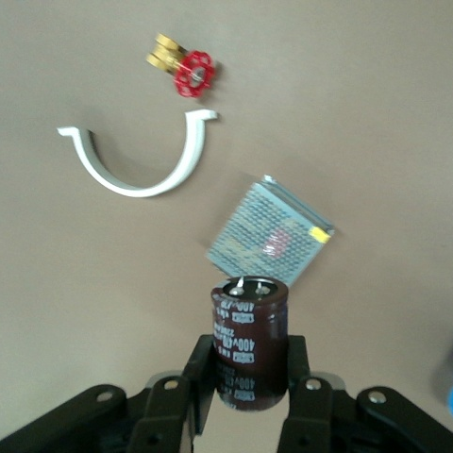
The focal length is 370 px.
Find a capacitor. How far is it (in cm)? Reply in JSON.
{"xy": [250, 339], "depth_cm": 13.0}
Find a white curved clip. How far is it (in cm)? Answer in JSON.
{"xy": [137, 191], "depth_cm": 45.0}
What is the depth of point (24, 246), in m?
0.53
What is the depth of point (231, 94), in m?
0.42
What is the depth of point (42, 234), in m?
0.52
